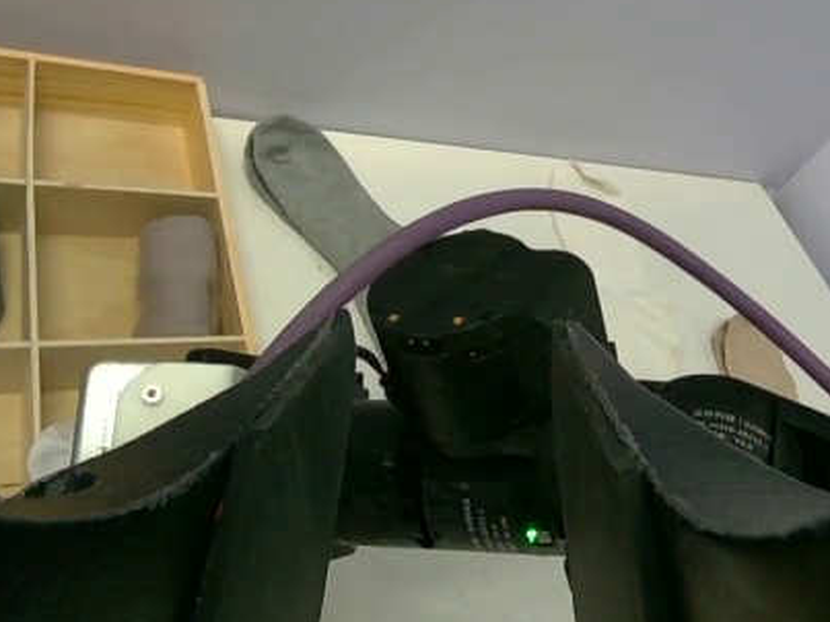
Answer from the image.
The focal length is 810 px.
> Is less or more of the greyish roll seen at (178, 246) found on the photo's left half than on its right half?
More.
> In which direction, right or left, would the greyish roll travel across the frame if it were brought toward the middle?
Right.
